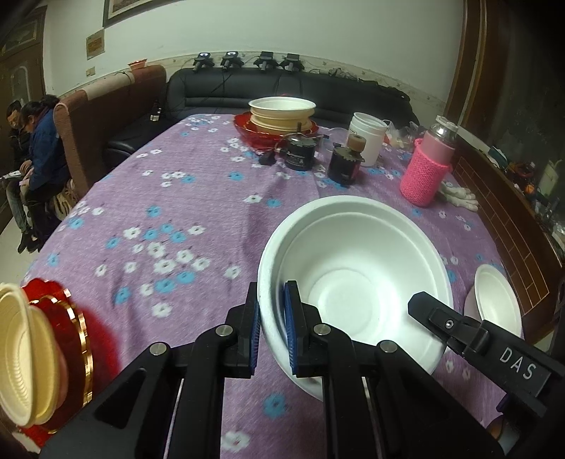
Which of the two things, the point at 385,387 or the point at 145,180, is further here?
the point at 145,180

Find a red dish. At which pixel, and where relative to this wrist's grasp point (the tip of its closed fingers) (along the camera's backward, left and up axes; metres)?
(259, 139), offset (-0.288, 0.025, 0.224)

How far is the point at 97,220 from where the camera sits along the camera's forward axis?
10.14 inches

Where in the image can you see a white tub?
[367, 143]

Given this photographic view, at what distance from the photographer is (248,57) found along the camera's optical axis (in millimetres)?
1172

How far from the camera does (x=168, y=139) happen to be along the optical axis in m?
0.455

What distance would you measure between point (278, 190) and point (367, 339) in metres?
0.260

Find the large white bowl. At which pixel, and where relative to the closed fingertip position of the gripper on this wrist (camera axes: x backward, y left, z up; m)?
(357, 275), offset (-0.020, -0.063, 0.002)

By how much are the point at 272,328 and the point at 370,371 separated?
1.90 inches

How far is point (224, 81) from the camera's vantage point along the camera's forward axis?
1.140m

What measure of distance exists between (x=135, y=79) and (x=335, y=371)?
1679 mm

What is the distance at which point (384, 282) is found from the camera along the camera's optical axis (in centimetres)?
14.5

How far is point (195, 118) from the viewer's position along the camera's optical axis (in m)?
0.567

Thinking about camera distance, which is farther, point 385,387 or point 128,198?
point 128,198

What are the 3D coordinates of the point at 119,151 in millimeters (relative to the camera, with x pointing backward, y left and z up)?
(-963, 869, 455)

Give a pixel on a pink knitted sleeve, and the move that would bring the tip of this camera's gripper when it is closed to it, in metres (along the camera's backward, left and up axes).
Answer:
[426,170], offset (-0.179, -0.278, 0.146)

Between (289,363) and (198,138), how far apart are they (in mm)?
510

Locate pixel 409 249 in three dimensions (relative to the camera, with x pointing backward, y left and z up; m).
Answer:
(-0.136, -0.100, -0.013)

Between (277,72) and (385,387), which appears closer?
(385,387)

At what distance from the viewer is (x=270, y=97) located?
1.512 ft

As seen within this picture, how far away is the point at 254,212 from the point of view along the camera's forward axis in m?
0.297

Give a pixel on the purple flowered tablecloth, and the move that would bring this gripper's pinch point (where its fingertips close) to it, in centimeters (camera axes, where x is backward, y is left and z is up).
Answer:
(170, 198), offset (-17.7, 15.6, 8.6)
